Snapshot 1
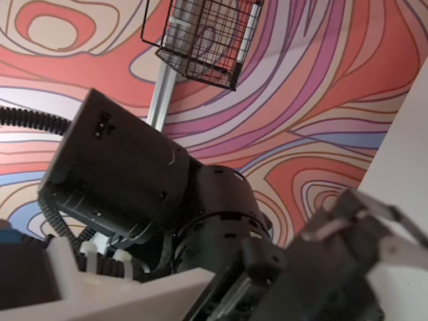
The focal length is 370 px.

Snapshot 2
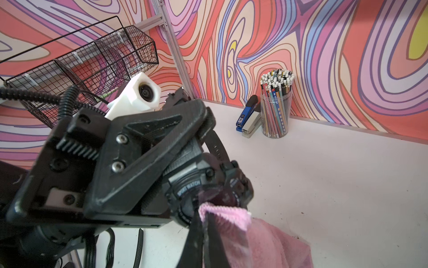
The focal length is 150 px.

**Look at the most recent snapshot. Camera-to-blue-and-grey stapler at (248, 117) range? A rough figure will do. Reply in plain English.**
Somewhere near 22 in.

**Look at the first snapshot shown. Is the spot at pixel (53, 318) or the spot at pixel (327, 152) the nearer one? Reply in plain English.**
the spot at pixel (53, 318)

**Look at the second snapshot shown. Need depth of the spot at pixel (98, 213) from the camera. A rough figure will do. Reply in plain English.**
The spot at pixel (98, 213) sits about 3 in away.

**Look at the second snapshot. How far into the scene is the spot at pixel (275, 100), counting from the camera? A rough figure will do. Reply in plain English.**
It's roughly 16 in from the lens.

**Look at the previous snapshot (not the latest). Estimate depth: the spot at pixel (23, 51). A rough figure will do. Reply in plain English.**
26 in.

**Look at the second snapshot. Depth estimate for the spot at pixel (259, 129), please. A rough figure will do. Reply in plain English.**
I'd say 22 in.

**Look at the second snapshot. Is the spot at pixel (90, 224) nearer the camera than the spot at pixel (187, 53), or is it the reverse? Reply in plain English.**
Pretty sure it's the spot at pixel (90, 224).

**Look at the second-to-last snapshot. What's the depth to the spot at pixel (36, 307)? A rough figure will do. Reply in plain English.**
I'd say 4 in.

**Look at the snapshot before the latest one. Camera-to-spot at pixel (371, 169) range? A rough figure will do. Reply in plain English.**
Around 25 in.

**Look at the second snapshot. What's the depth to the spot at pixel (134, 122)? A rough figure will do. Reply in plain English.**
It's about 4 in away.

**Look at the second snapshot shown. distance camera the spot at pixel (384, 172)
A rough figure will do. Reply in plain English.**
That's 14 in.

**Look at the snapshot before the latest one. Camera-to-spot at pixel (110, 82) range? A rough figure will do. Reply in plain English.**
Approximately 27 in.

